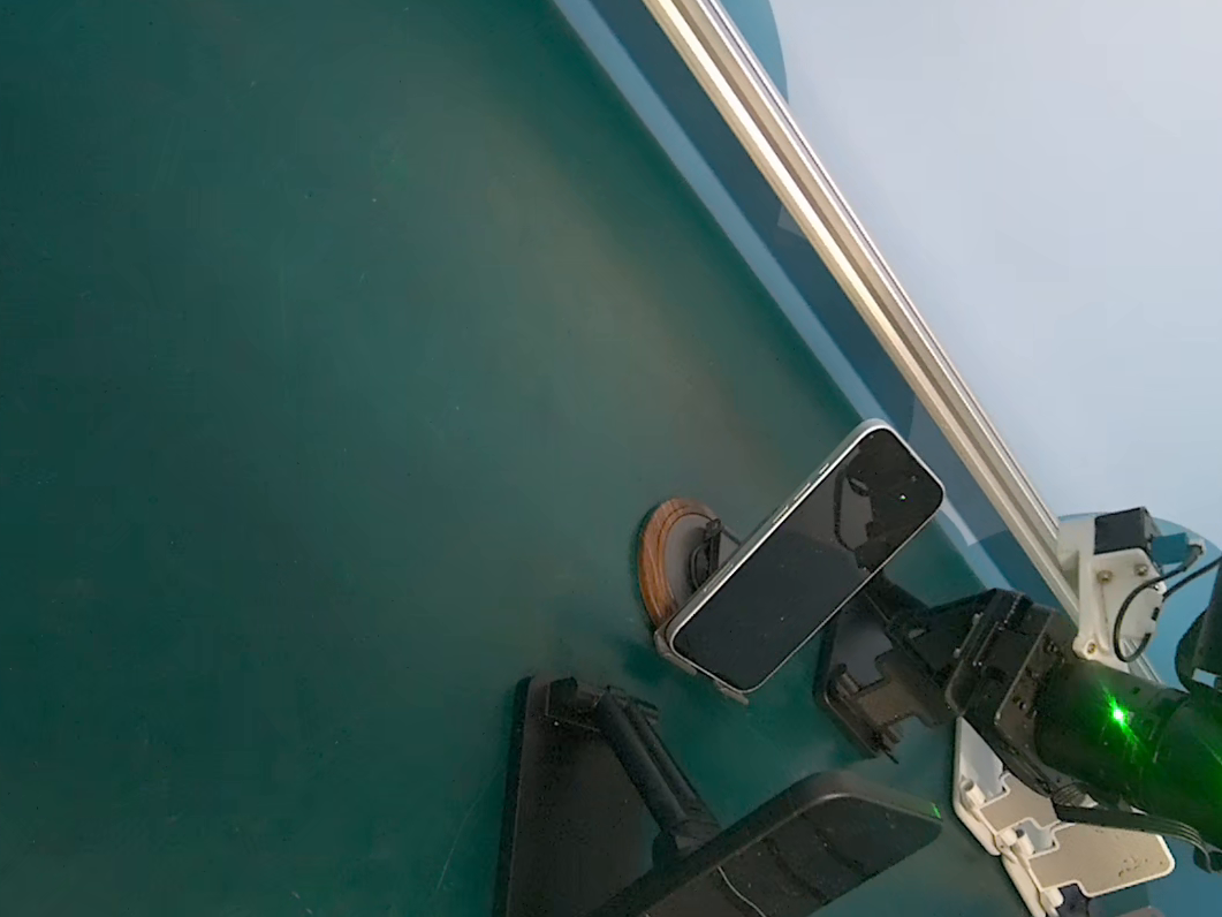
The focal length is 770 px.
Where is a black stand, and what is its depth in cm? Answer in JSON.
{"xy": [637, 893], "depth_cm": 24.0}
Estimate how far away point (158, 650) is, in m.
0.234
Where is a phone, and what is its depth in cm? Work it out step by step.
Location: (867, 500)
Edges: (695, 673), (913, 454)
Apparent size = √((913 - 695)² + (673 - 454)²) = 309 px
Physical size ≈ 14.5 cm
Distance = focal length × physical size / apparent size = 770 × 14.5 / 309 = 36.1 cm
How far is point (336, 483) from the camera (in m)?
0.292
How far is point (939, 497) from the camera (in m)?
0.371
